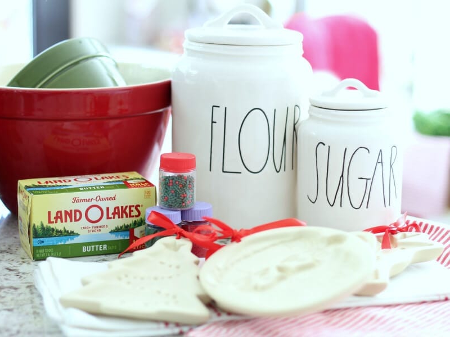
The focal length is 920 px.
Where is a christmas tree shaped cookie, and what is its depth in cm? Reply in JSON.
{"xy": [147, 286], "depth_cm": 84.3}
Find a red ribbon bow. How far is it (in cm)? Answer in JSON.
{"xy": [207, 232], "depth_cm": 95.2}
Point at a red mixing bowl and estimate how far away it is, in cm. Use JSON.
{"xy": [67, 127], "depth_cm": 101.3}
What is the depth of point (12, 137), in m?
1.02
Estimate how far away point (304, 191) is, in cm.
99.9
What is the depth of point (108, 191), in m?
0.96
